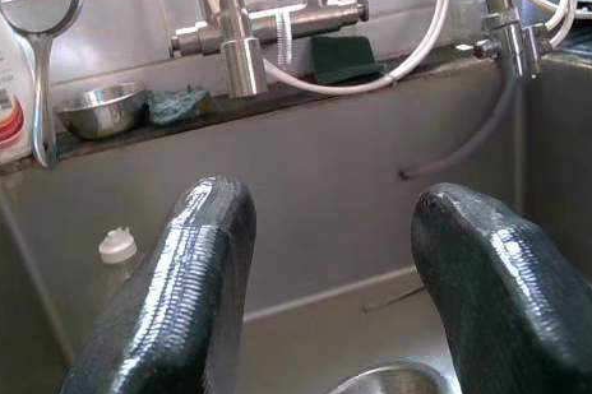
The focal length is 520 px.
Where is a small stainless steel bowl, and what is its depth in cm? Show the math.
Location: (100, 114)
Opposite edges: (63, 122), (146, 101)
Span in the image = √((146 - 63)² + (122 - 101)²) = 86 px
Actual span ≈ 7.4 cm
Depth = focal length · actual span / span in the image = 520 · 7.4 / 86 = 44.7 cm
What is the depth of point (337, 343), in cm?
52.0
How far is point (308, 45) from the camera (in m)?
0.520
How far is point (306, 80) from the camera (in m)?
0.518
